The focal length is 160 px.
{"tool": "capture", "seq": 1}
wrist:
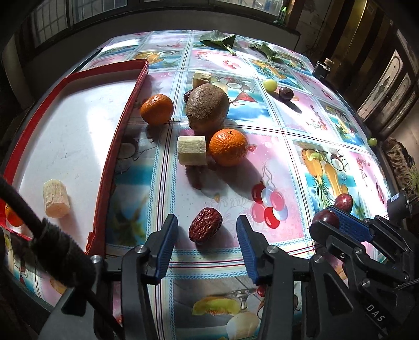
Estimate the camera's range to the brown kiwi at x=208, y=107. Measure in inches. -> 5.7 inches.
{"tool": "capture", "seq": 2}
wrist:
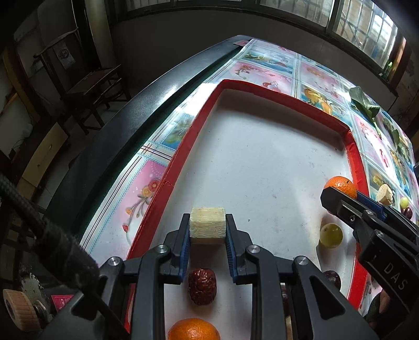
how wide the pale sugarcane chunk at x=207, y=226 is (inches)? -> 0.9 inches.
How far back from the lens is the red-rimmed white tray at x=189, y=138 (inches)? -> 5.5 inches.
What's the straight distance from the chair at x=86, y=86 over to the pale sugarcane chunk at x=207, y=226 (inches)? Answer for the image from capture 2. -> 48.4 inches.
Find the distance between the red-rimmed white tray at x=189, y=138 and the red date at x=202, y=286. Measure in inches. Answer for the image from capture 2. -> 4.6 inches.
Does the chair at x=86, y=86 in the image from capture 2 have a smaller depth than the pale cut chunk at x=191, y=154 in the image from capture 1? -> No.
